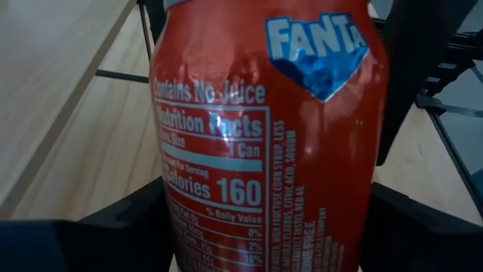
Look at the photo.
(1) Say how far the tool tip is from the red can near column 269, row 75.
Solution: roughly 6.7 cm
